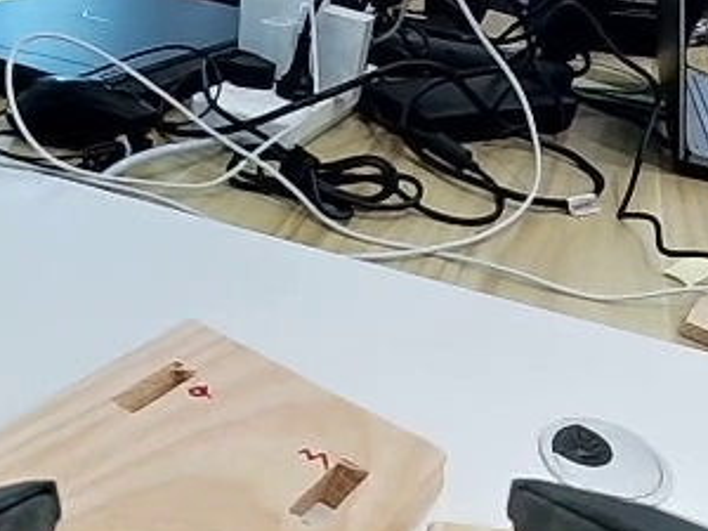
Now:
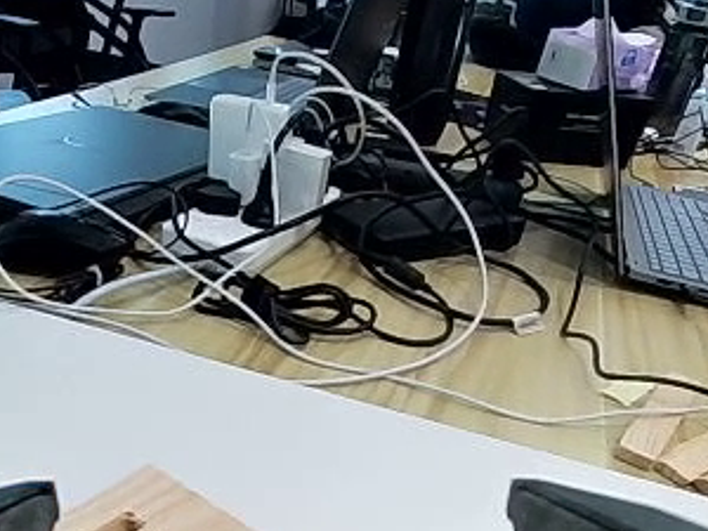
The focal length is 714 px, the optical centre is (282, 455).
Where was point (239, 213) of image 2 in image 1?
[274, 86]
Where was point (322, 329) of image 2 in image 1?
[366, 204]
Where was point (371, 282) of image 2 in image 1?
[415, 162]
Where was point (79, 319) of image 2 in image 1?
[110, 189]
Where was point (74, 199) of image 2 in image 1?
[102, 64]
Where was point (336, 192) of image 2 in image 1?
[376, 66]
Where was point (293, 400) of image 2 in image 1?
[340, 269]
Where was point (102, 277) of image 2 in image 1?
[131, 148]
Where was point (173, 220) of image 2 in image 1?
[204, 92]
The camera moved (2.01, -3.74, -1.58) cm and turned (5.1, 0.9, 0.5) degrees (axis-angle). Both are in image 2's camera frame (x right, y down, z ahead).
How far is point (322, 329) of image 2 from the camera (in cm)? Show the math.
In image 1: (366, 204)
Lens distortion: small
With the camera's turn undone = (366, 204) rotated by (-5.1, -0.9, -0.5) degrees = (351, 273)
Parallax in y = 273 - 329 = -56 px
Pixels from centre = 273 - 455 = -182 px
Depth = (focal length * move down - pixels from centre * move ahead) / parallax = (714 * (-3.74) - (-182) * (-1.58)) / (-56) = (-2670.36 - 287.56) / (-56) = -2957.92 / (-56) = 52.8 cm
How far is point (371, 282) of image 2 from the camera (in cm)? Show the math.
In image 1: (415, 162)
Lens distortion: small
With the camera's turn undone = (415, 162) rotated by (-5.1, -0.9, -0.5) degrees = (397, 233)
Parallax in y = 233 - 282 = -49 px
Pixels from centre = 233 - 455 = -222 px
Depth = (focal length * move down - pixels from centre * move ahead) / parallax = (714 * (-3.74) - (-222) * (-1.58)) / (-49) = (-2670.36 - 350.76) / (-49) = -3021.12 / (-49) = 61.7 cm
